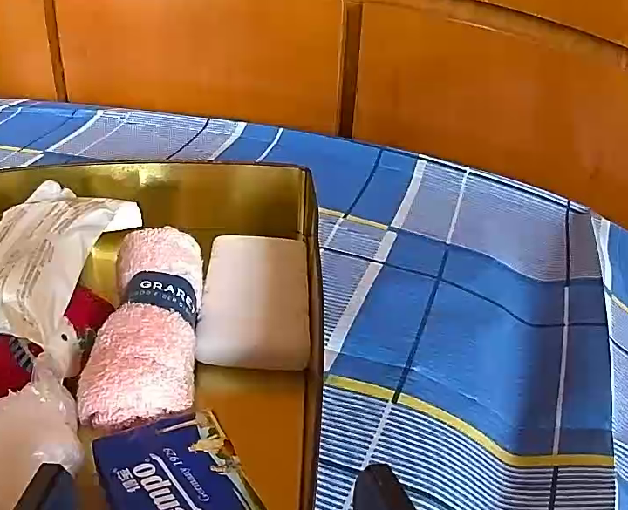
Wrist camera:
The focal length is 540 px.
Input: Report the depth value at the blue plaid bed near (x=531, y=347). (Unit: meters) Format: JSON
Output: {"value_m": 0.298}
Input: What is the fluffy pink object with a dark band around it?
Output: It is a rolled-up towel or cloth.
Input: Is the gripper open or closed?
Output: It is open.
Input: Need depth of the blue Tempo tissue pack near (x=182, y=499) from the camera. (Unit: meters) Format: JSON
Output: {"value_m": 0.165}
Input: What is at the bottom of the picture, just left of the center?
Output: It is a blue Tempo pack with white lettering.
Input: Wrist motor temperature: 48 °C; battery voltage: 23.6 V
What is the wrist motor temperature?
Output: The wrist motor temperature is 48 °C.
Input: depth check: the rolled pink towel near (x=147, y=329) vs the spot at pixel (x=172, y=199), which is farther
Format: JSON
Output: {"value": "spot at pixel (x=172, y=199)"}
